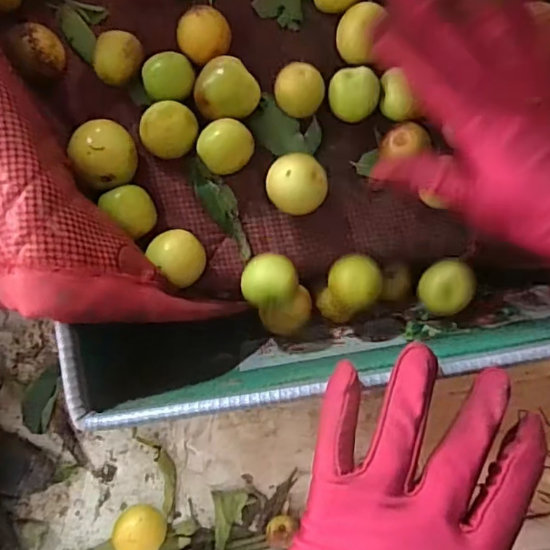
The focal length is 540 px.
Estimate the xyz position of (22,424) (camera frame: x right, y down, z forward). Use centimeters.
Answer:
(-16.7, 9.9, 35.7)

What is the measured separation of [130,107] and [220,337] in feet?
0.595

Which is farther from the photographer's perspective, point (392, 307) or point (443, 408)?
point (392, 307)

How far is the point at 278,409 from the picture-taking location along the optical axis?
1.190 ft

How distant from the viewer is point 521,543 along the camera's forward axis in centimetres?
30.1

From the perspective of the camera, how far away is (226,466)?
0.359 m

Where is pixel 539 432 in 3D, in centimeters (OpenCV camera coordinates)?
(12.8, 7.6, 26.2)

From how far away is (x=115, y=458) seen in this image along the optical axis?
14.11 inches

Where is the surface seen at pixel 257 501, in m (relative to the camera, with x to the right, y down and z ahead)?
(-0.012, 0.149, 0.356)

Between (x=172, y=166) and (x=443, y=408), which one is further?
(x=172, y=166)

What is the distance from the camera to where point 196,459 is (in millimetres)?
359

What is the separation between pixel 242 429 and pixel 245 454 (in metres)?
0.016

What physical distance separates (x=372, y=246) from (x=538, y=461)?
0.164 meters

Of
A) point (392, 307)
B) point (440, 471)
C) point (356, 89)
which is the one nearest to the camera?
point (440, 471)

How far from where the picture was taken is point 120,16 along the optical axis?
0.360 meters

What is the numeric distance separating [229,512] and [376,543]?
14.1 centimetres

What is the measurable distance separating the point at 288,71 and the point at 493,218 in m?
0.154

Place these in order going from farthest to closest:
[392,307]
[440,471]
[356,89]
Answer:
[392,307], [356,89], [440,471]

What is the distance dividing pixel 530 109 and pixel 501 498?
0.194 metres

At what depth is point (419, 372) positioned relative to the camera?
0.828 ft

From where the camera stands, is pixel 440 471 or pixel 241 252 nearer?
pixel 440 471

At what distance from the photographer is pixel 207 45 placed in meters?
0.338

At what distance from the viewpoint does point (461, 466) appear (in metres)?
0.245
